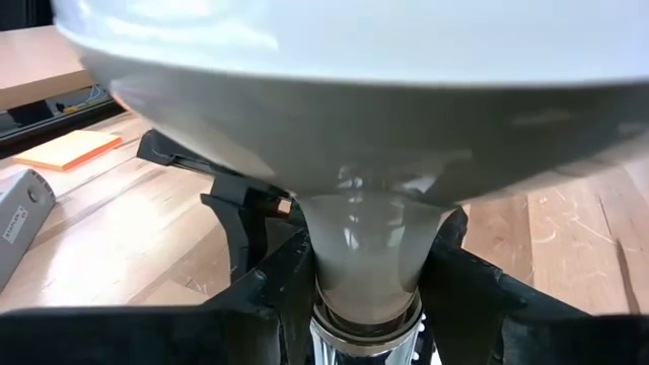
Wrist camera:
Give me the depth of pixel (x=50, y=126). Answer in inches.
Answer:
16.0
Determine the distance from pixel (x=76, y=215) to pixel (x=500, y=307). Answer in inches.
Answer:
12.8
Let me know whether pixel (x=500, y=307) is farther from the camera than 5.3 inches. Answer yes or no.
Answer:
No.
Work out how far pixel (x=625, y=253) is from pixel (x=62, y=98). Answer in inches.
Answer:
25.6
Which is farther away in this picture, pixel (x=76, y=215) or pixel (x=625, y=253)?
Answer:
pixel (x=76, y=215)
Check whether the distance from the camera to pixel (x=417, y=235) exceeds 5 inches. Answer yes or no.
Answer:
No.
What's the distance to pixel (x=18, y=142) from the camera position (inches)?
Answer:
15.1
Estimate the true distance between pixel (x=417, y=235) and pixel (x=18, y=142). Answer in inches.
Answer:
19.6
